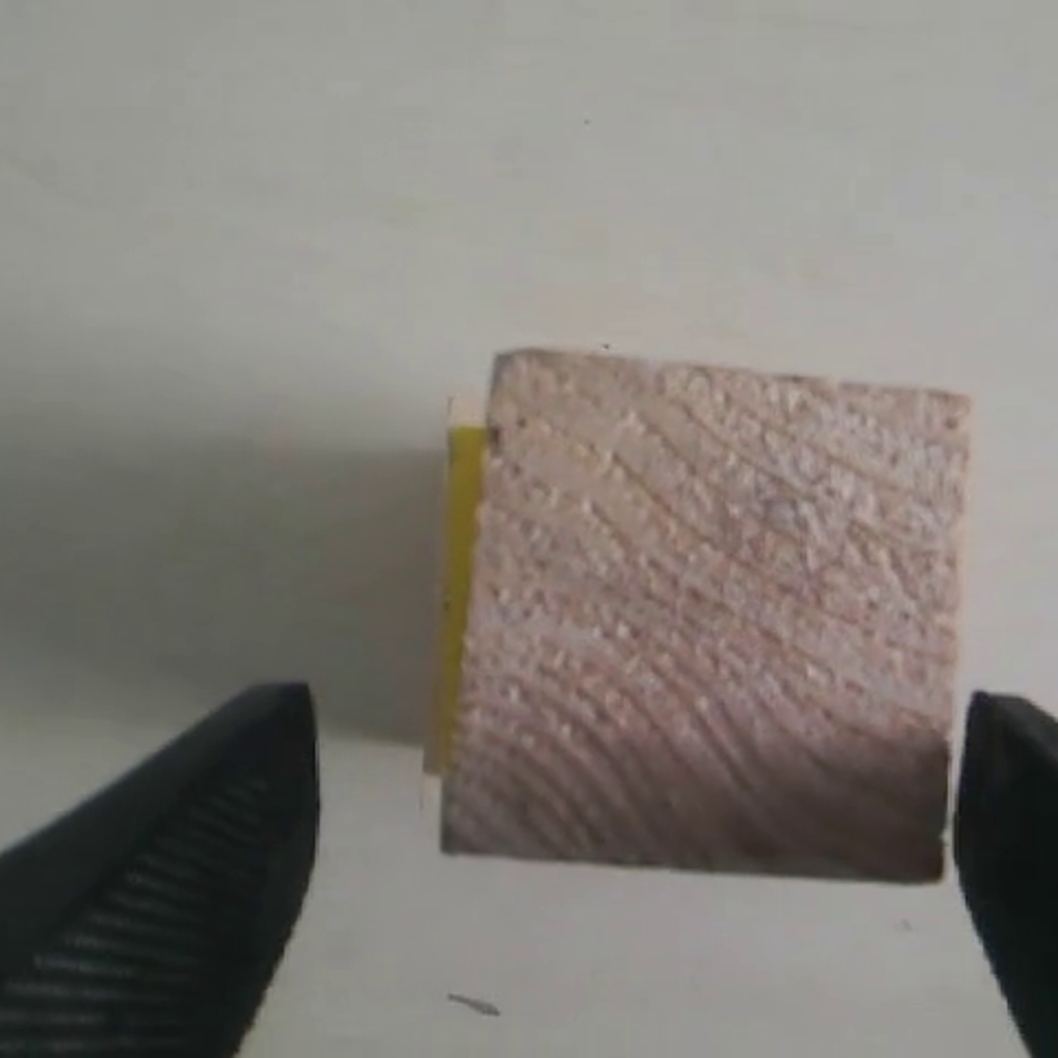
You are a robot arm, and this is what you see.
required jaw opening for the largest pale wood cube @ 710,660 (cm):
5
